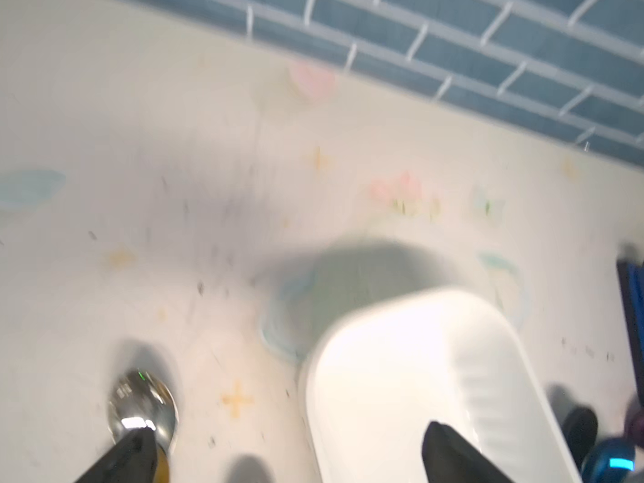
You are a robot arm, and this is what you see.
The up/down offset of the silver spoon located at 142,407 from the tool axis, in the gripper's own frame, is 78 mm down.
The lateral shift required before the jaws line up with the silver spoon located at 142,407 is 92 mm to the left.
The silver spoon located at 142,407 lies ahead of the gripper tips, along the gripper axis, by 66 mm.
